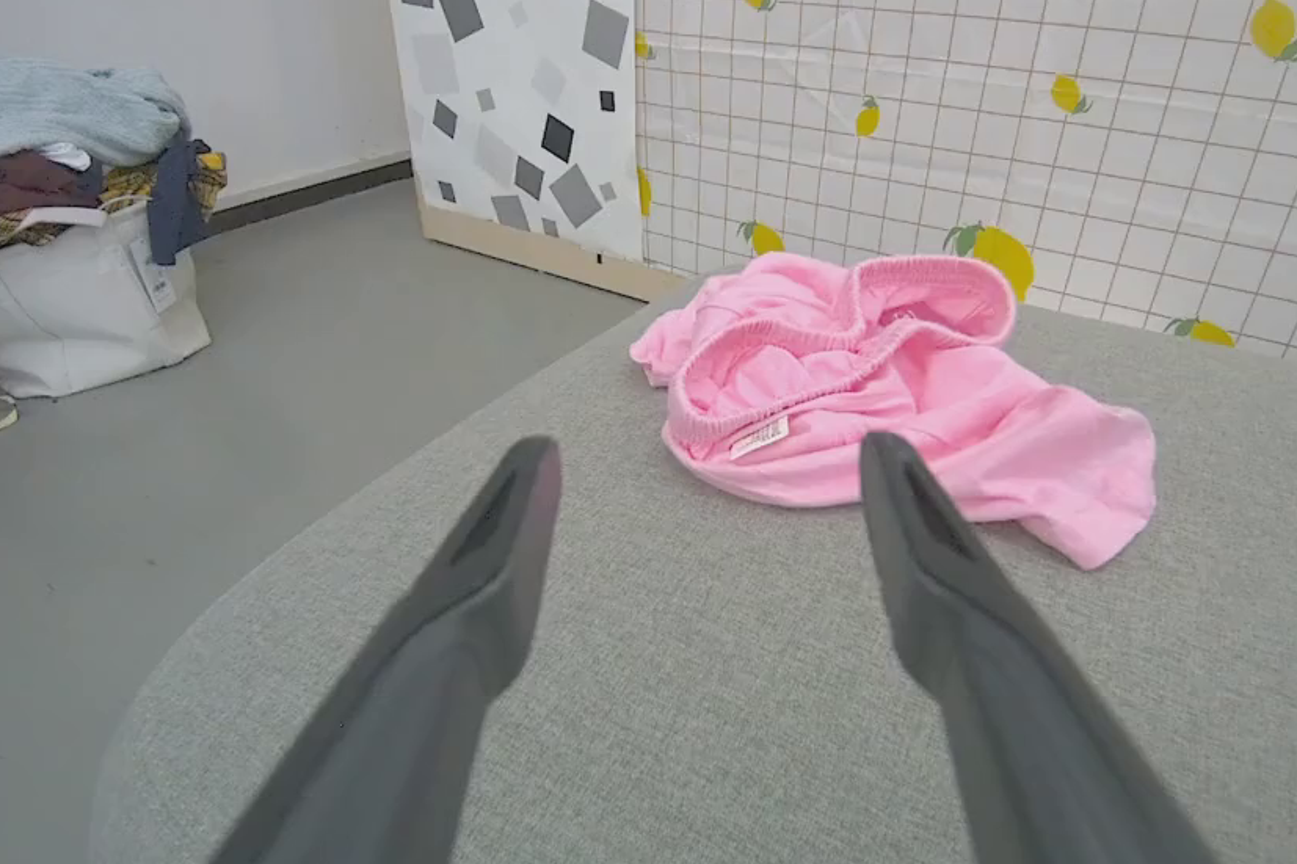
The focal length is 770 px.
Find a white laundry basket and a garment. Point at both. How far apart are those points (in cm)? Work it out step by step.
White laundry basket: pixel (41, 290), depth ≈ 103.4 cm
Garment: pixel (890, 395), depth ≈ 33.3 cm
Offset across the image ≈ 98.2 cm
Depth offset = 103.4 − 33.3 = 70.1 cm
Total distance = √(offset across the image² + depth offset²) = √(98.2² + 70.1²) = 120.7 cm
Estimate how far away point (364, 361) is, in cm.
120.6
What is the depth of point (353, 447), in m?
1.011
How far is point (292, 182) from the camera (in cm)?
172.9
